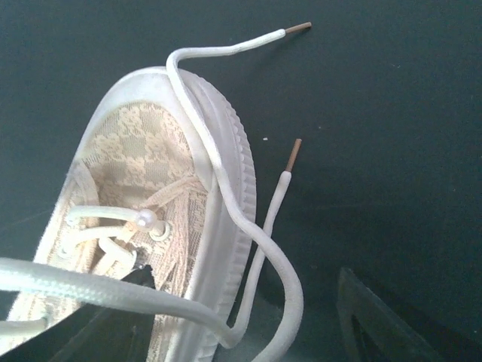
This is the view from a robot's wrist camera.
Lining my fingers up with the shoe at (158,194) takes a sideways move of 3.8 centimeters to the left.
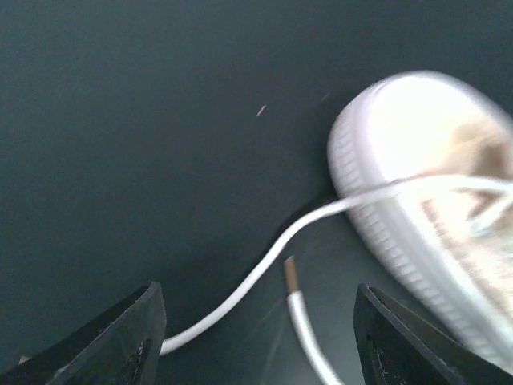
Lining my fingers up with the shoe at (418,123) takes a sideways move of 7.8 centimeters to the right.
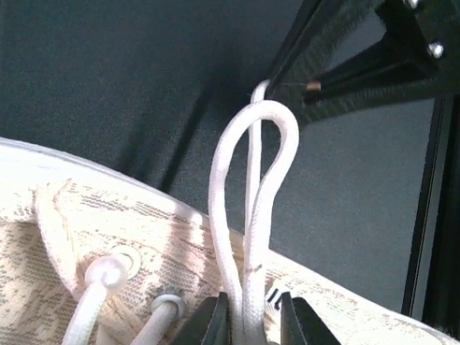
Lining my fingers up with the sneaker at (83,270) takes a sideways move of 4.1 centimeters to the left.
